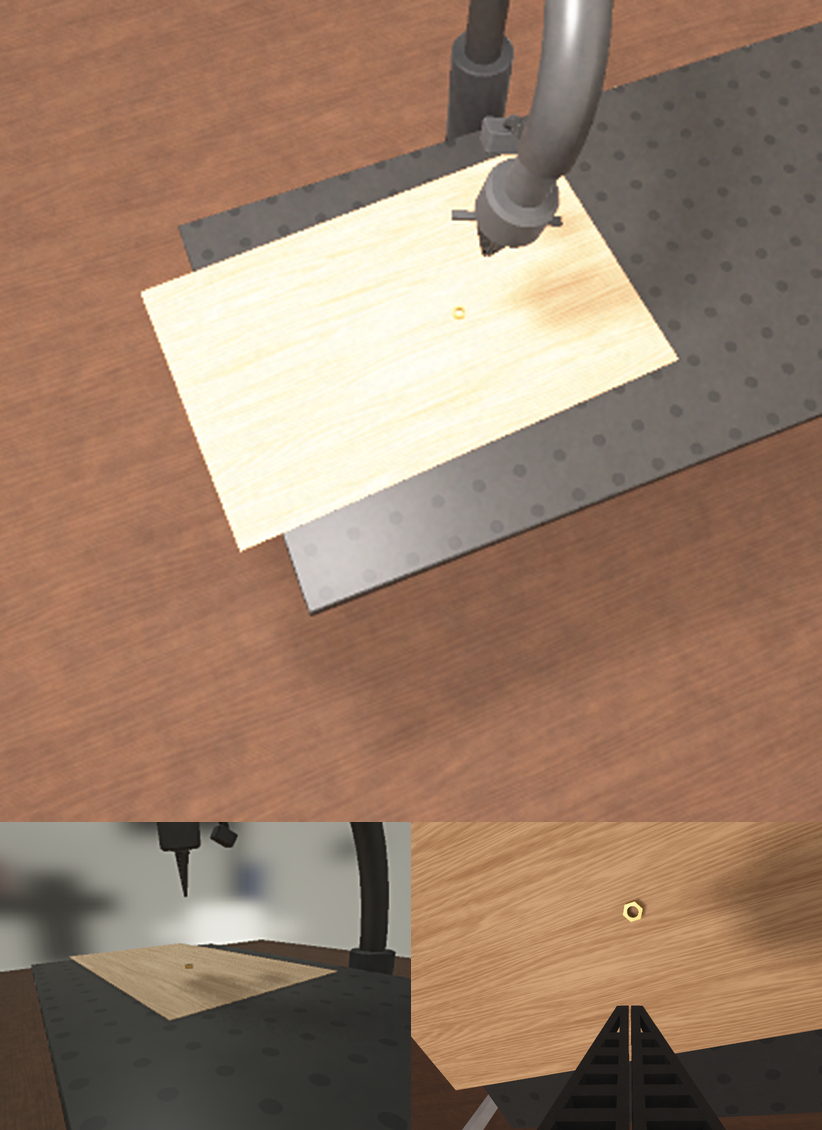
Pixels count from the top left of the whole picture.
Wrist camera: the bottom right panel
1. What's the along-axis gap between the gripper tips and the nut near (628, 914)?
approximately 14.2 cm
